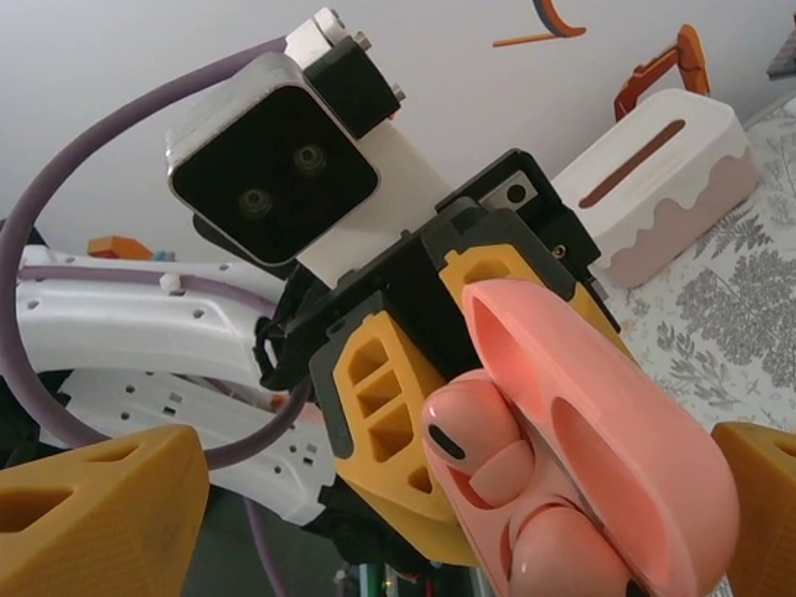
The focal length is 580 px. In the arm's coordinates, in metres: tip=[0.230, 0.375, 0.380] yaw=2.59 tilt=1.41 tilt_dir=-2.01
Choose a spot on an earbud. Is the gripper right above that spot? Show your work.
Earbud: at (562, 556)
Where the gripper would land: (455, 454)
Offset right in the picture ≈ 0.016 m
Offset up in the picture ≈ -0.020 m
Picture right, in the arm's axes = (cos(yaw), sin(yaw)) = (cos(2.59), sin(2.59)) = (-0.852, 0.524)
Picture up, in the arm's axes = (-sin(yaw), cos(yaw)) = (-0.524, -0.852)
Move = offset right * picture right + offset up * picture up = 0.016 * (-0.852, 0.524) + (-0.020) * (-0.524, -0.852) = (-0.003, 0.025) m
Goal = tip + move = (0.230, 0.375) + (-0.003, 0.025) = (0.227, 0.400) m
Length of the move = sqrt((-0.003)^2 + 0.025^2) = 0.025 m
Lined up (within 0.02 m)? 0.025 >= 0.02, so no
